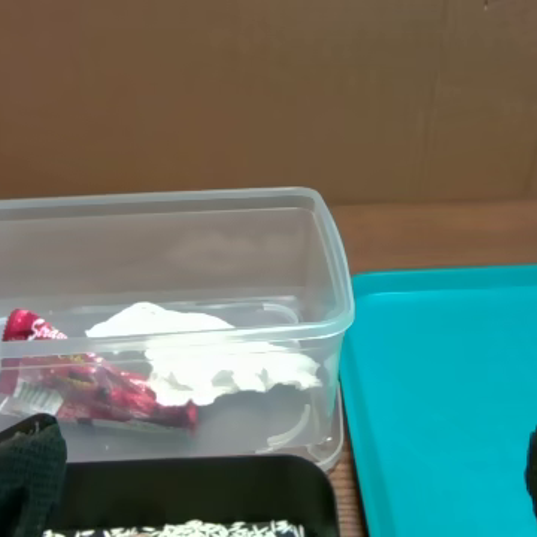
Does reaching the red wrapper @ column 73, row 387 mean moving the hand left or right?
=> Left
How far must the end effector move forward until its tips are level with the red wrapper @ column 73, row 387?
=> 12.6 centimetres
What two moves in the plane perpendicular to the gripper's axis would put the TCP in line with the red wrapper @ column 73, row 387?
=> Left: 11.5 centimetres / down: 9.2 centimetres
